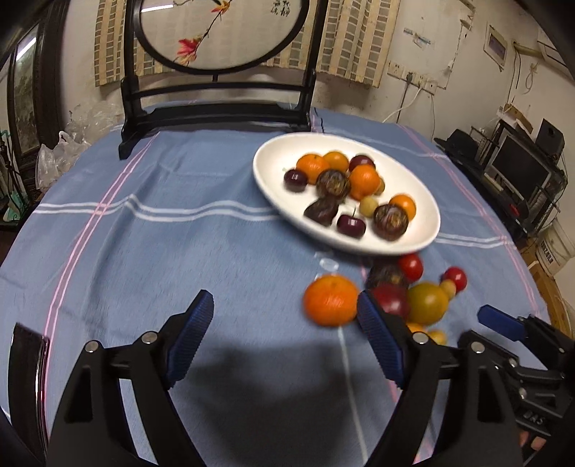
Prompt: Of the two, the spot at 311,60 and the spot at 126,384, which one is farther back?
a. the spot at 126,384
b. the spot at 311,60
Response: b

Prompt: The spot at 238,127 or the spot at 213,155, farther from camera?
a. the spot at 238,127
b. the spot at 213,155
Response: a

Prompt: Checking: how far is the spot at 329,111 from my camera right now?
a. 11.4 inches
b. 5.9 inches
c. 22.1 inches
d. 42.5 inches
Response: c

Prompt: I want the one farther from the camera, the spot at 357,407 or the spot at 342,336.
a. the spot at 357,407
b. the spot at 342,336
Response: b

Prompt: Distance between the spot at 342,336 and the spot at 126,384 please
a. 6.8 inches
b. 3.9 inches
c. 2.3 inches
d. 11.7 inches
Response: a

